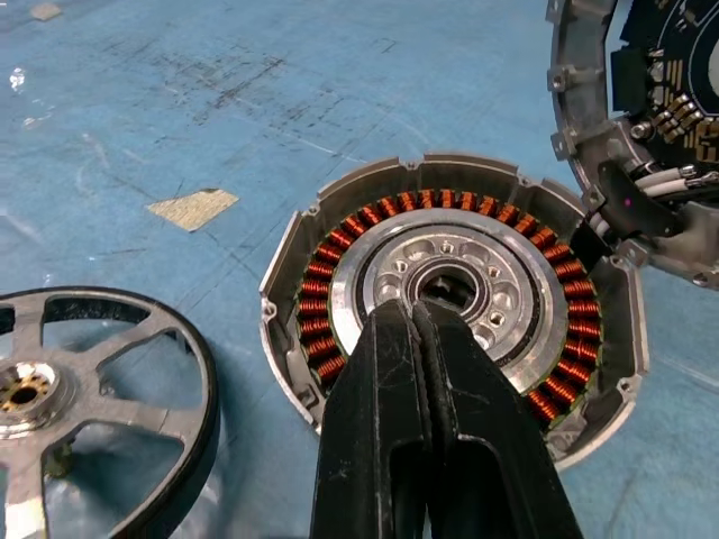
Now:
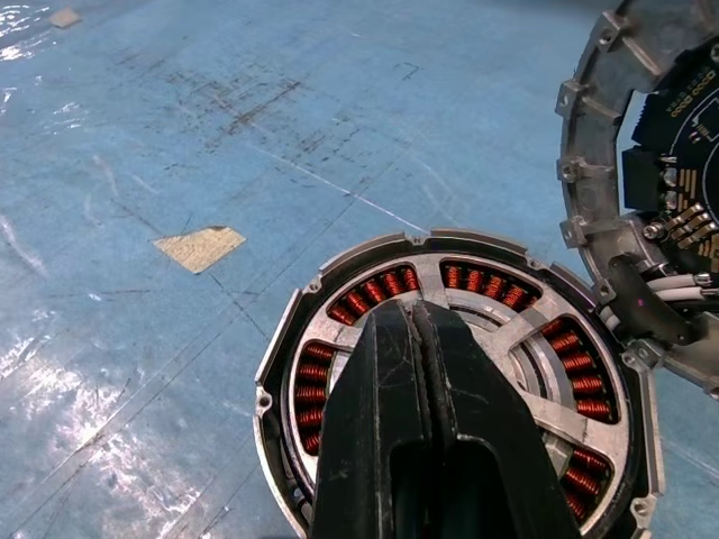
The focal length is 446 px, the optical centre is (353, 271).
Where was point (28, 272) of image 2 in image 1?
[22, 240]
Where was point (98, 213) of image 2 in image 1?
[90, 185]
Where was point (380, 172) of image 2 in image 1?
[365, 134]
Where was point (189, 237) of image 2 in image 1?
[182, 200]
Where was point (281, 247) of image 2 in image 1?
[273, 204]
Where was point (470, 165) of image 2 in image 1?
[451, 124]
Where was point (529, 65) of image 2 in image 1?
[502, 35]
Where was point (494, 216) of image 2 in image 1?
hidden
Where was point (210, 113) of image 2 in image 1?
[196, 91]
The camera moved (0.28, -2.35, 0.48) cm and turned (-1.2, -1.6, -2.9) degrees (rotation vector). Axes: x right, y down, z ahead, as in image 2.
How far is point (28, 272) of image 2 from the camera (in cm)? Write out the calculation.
Same point in image 1: (22, 240)
Lens distortion: small
With the camera's turn undone = (22, 240) rotated by (1.2, 1.6, 2.9) degrees = (42, 215)
Disparity in y = 215 - 272 = -57 px
Pixels from centre = 215 - 271 = -56 px
Depth = (focal length * move down - pixels from centre * move ahead) / disparity = (446 * (-2.35) - (-56) * 0.48) / (-57) = (-1048.1 - (-26.88)) / (-57) = -1021.22 / (-57) = 17.9 cm
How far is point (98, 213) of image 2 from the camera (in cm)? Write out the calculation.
Same point in image 1: (90, 185)
Lens distortion: small
With the camera's turn undone = (90, 185) rotated by (1.2, 1.6, 2.9) degrees = (110, 164)
Disparity in y = 164 - 213 = -49 px
Pixels from centre = 164 - 271 = -107 px
Depth = (focal length * move down - pixels from centre * move ahead) / disparity = (446 * (-2.35) - (-107) * 0.48) / (-49) = (-1048.1 - (-51.36)) / (-49) = -996.74 / (-49) = 20.3 cm
